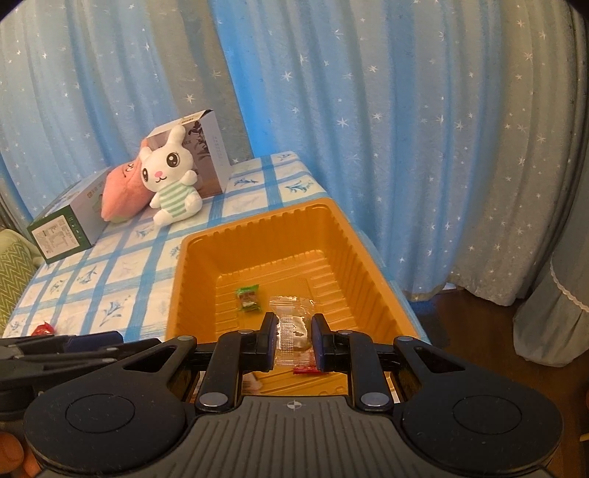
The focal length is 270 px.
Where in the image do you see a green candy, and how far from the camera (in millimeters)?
[249, 299], 321 millimeters

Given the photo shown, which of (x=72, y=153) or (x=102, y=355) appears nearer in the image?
(x=102, y=355)

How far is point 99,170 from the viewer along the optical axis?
2.512ft

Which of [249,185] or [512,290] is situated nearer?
[249,185]

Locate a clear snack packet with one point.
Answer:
(293, 325)

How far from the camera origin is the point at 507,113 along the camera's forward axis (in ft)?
1.92

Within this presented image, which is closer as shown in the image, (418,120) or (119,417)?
(119,417)

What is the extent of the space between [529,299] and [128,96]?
5.401ft

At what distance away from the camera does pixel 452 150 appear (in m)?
0.70

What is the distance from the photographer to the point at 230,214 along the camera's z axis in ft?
1.66

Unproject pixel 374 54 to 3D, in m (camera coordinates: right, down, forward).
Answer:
(0.193, -0.479, 0.510)

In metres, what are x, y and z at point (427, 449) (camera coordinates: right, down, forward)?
(0.026, 0.037, 0.039)

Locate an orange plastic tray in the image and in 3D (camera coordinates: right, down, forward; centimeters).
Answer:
(353, 239), at (6.5, -1.7, 29.2)

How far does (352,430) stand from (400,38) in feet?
2.51

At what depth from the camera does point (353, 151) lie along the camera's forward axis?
715 mm

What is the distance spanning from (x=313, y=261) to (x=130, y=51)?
0.83m

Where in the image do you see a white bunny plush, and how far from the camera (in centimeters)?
(171, 177), 47.6 centimeters

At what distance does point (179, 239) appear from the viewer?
479 millimetres

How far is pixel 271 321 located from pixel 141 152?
1.827 feet

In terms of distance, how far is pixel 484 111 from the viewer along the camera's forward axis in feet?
1.93

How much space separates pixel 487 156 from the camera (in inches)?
27.10
